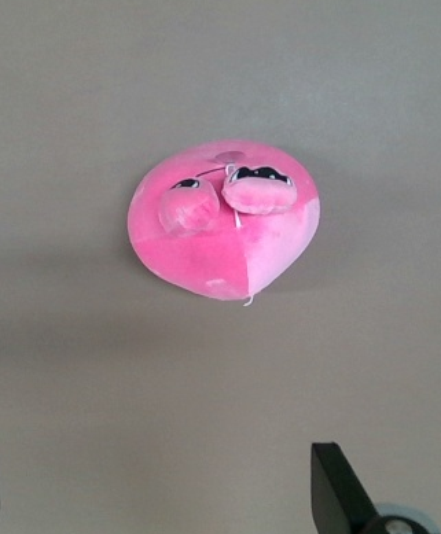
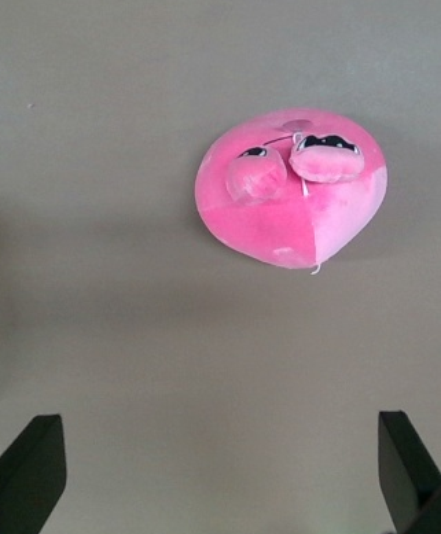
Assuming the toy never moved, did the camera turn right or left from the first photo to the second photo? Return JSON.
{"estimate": "left"}

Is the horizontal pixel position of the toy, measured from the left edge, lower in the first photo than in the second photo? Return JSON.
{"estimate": "yes"}

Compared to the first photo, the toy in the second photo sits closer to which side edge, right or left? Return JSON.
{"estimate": "right"}

